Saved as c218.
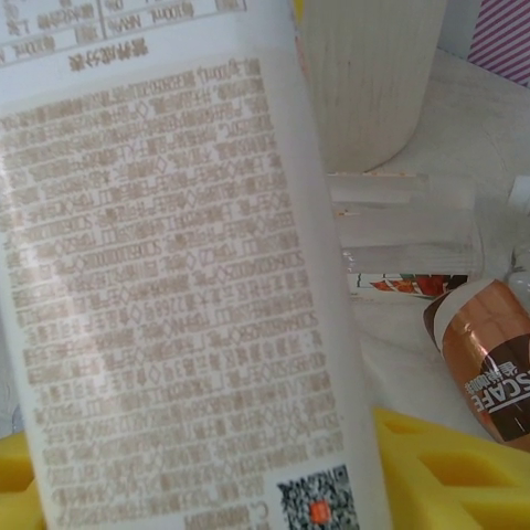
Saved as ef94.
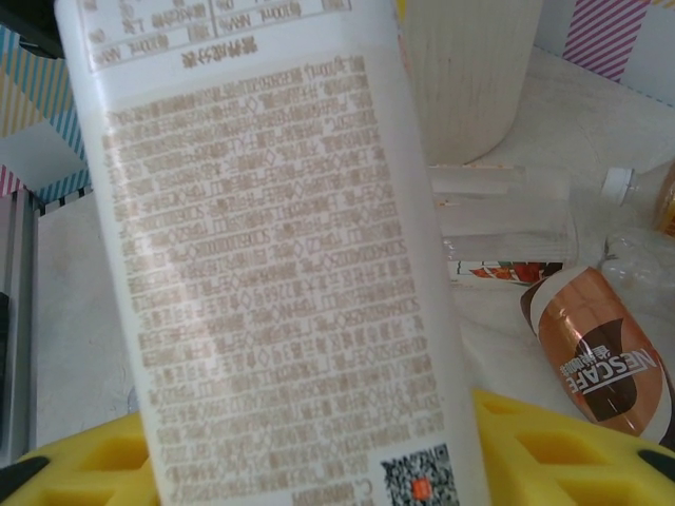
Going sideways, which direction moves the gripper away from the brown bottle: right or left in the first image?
left
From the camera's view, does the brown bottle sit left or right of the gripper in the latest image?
right
